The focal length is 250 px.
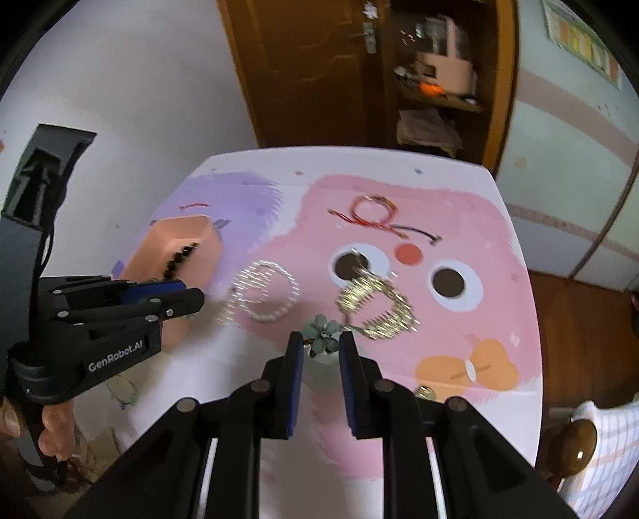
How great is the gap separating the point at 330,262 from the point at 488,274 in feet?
0.632

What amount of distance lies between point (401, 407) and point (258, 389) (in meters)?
0.048

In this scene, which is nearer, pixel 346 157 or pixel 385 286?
pixel 385 286

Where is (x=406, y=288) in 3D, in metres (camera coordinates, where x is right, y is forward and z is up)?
(0.091, 0.246, -0.014)

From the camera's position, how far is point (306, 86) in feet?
3.582

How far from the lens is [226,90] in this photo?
3.368 ft

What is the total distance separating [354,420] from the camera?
7.0 centimetres

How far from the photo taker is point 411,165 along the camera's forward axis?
1.284 feet

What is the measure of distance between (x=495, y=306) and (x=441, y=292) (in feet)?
0.223

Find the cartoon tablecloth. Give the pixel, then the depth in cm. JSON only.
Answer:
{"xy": [459, 224], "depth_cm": 29.3}

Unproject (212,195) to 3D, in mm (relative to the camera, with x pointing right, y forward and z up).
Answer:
(-205, 415, 151)

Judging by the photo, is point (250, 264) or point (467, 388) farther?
point (250, 264)

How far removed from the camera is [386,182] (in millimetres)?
364

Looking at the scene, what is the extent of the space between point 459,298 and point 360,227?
5.99 inches

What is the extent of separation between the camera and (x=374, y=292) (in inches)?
9.80

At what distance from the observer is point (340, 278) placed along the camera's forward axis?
26.5cm

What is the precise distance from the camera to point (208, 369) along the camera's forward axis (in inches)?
8.57

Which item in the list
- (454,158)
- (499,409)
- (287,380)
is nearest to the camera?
(287,380)
